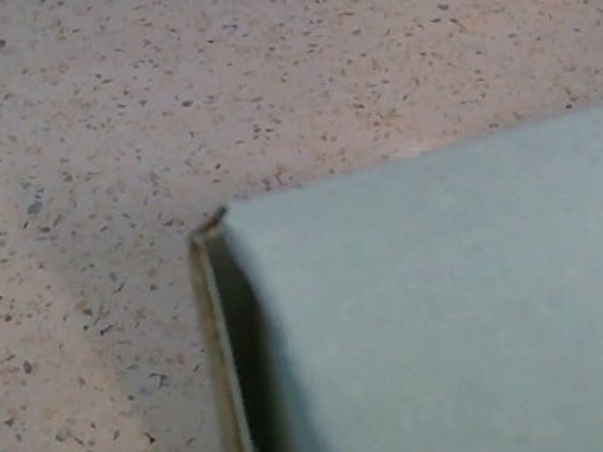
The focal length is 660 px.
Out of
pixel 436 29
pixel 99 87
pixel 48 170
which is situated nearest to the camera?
pixel 48 170

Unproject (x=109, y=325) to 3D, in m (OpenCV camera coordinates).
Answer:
(-0.052, 0.027, 0.177)

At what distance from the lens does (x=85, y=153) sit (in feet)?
0.707

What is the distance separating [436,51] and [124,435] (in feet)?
0.568

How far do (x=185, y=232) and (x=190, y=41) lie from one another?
0.294 feet

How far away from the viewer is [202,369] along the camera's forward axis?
17.0 cm

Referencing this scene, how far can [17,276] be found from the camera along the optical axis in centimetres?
18.6

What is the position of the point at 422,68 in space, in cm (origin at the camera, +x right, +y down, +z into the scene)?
(4.4, -5.7, 24.2)

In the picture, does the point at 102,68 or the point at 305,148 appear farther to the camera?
the point at 102,68

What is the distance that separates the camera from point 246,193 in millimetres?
206

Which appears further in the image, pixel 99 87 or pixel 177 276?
pixel 99 87

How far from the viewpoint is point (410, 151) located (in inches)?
8.57

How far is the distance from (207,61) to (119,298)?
0.102 metres

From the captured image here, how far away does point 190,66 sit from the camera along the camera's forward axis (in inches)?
9.52

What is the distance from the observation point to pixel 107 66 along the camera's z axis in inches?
9.50

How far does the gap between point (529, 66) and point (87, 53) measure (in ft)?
0.533

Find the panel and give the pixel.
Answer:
(541, 410)

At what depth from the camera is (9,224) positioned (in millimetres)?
198
